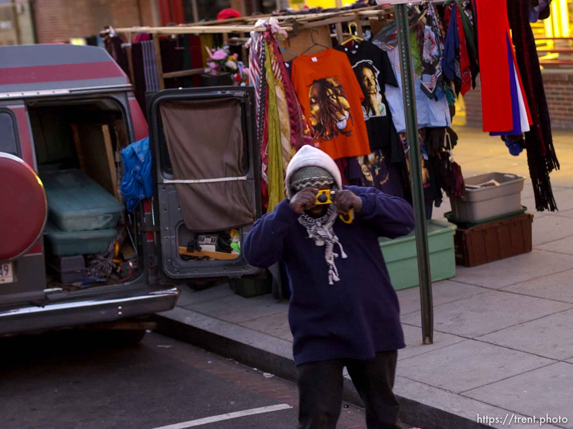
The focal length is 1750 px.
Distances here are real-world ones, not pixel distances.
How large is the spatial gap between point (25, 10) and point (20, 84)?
25.9 m

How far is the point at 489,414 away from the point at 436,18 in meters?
6.43

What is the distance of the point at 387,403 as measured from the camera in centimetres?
815

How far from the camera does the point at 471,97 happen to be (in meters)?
32.6

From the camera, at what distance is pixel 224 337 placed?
46.4 feet

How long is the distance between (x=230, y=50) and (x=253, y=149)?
5.93 meters

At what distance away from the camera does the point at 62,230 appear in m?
14.0

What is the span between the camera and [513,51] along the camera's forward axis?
49.0 ft

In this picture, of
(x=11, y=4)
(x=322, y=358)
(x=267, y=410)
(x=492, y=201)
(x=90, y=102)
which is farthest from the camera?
(x=11, y=4)

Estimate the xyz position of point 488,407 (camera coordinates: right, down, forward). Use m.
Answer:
(1.13, 1.08, 9.85)

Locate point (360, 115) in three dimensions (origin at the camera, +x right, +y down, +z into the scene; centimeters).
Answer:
(63, -86, 1510)

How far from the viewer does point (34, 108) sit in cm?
1683

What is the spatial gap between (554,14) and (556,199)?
9.48 metres

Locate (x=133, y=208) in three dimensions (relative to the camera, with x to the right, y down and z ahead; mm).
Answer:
(-1181, -47, 13516)

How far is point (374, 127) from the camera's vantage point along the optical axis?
51.0 ft

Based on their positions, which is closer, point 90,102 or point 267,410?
point 267,410

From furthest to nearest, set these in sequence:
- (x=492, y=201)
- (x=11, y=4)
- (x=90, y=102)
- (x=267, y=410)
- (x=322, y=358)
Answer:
(x=11, y=4) → (x=492, y=201) → (x=90, y=102) → (x=267, y=410) → (x=322, y=358)

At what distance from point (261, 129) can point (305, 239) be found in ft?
21.6

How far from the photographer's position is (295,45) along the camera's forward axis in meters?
15.4

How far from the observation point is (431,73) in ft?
50.5

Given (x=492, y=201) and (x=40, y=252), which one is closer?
(x=40, y=252)

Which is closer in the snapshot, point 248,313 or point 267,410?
point 267,410

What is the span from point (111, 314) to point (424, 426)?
3.26 meters
